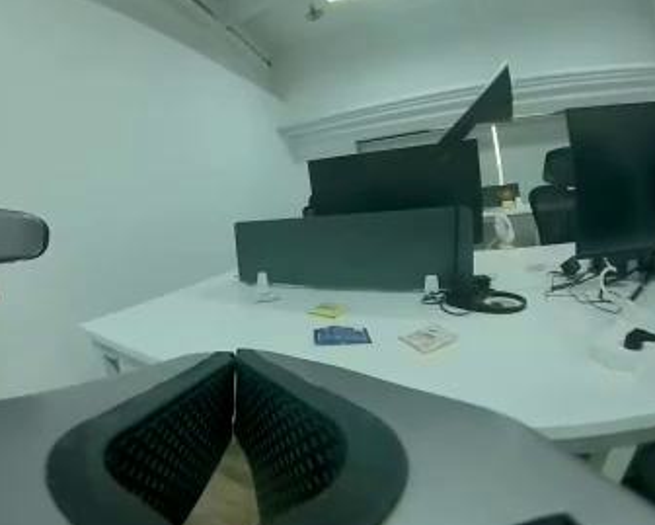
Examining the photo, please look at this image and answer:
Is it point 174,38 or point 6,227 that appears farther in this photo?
point 174,38

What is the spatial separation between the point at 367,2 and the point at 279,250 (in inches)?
133.65

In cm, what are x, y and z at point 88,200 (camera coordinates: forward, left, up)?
(121.4, 126.9, 29.8)

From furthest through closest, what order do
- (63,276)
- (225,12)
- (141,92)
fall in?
(225,12) → (141,92) → (63,276)

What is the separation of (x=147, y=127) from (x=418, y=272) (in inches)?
72.25

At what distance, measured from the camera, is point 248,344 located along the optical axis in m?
0.660

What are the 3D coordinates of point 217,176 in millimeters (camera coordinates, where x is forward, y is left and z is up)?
(2313, 925, 726)

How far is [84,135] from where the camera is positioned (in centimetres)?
114.2

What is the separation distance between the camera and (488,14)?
2642 mm

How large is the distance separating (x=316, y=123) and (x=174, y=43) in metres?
2.059

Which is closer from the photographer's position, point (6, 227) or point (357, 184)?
point (6, 227)

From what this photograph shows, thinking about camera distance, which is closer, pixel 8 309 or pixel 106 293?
pixel 8 309

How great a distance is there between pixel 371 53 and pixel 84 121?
11.029ft

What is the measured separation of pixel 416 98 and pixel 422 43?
0.764 m

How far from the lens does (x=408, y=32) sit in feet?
9.755

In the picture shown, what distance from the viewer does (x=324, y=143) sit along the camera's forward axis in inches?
153.34

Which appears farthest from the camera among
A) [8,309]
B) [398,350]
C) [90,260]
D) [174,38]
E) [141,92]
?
[174,38]

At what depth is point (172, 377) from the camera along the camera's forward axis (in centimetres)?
8.4

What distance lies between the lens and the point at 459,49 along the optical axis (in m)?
2.877

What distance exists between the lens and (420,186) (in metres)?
1.036

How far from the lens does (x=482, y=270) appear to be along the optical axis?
111.1cm

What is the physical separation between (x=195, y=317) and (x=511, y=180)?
3.748 metres

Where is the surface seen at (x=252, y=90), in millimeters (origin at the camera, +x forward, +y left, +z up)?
(2896, 775, 1940)
